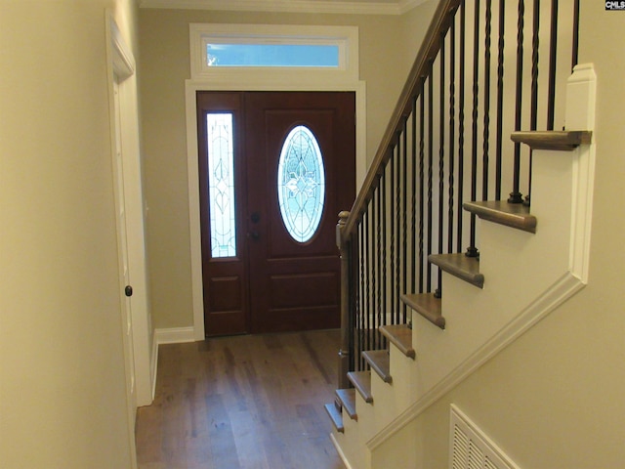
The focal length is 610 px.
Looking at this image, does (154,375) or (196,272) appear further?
(196,272)

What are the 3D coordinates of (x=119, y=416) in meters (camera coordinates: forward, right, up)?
(2.25, -0.71, -0.67)

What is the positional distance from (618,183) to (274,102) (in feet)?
13.8

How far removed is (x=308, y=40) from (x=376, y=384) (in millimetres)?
3426

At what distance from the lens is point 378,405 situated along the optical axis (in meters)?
2.59

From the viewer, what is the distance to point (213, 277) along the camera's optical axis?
17.2 ft

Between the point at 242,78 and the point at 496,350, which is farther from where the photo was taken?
the point at 242,78

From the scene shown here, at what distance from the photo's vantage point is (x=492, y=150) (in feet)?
12.5

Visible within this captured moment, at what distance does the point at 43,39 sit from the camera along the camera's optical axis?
4.25 ft

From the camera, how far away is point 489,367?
66.3 inches

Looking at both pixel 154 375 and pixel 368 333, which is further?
pixel 154 375

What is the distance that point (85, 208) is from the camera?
1703 mm

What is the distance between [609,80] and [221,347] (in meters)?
4.27

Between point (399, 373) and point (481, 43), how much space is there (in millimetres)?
2638

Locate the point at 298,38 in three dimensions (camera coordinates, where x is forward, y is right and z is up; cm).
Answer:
(509, -12, 164)

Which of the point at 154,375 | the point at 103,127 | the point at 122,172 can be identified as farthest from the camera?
the point at 154,375

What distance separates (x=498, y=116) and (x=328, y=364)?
3116 millimetres

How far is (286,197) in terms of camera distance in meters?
5.27

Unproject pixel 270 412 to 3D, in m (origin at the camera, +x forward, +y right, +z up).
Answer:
(3.81, -0.26, -1.12)

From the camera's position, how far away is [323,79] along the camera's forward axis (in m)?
5.16

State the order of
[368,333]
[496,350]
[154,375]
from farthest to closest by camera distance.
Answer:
[154,375] > [368,333] > [496,350]

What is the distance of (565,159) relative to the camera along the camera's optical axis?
1.29 m

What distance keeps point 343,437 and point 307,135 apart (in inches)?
110
